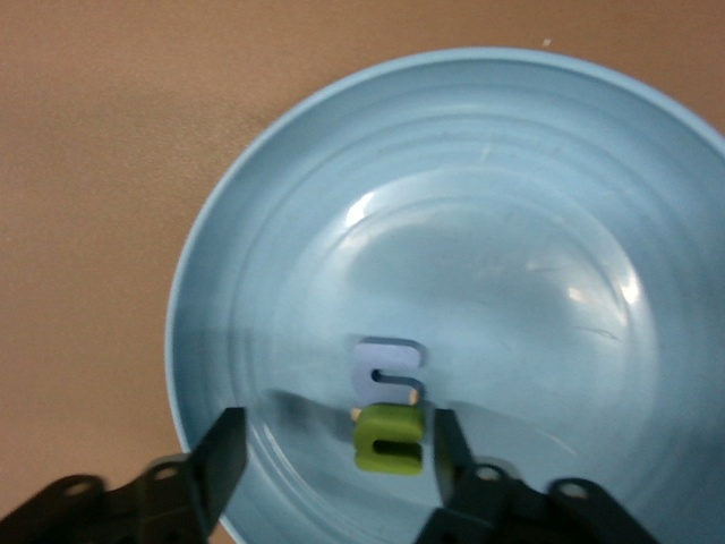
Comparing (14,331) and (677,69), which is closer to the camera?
(677,69)

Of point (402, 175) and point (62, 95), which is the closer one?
point (402, 175)

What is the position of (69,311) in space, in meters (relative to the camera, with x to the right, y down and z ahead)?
(-0.126, 0.014, 0.184)

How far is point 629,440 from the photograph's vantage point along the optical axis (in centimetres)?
15.2

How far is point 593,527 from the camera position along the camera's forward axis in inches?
3.58

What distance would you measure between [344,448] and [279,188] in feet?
0.328

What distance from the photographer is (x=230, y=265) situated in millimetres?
154

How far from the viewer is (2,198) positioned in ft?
0.595

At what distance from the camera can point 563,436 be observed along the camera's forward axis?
15.6cm

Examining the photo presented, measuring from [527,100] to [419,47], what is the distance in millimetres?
43

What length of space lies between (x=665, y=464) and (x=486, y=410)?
6.2cm

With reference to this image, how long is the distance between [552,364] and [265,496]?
117 mm

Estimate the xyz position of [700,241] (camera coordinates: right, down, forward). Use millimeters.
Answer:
(102, -11, 132)

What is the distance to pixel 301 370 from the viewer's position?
0.166m

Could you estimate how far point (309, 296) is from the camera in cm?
16.1

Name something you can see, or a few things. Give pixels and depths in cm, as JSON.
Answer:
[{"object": "green letter", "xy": [391, 440], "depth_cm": 15.5}, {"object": "blue plate", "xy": [543, 205], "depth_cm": 14.5}, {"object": "pale blue letter", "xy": [389, 368], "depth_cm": 16.0}]

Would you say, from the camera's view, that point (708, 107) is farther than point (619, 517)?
Yes

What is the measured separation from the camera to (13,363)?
192mm
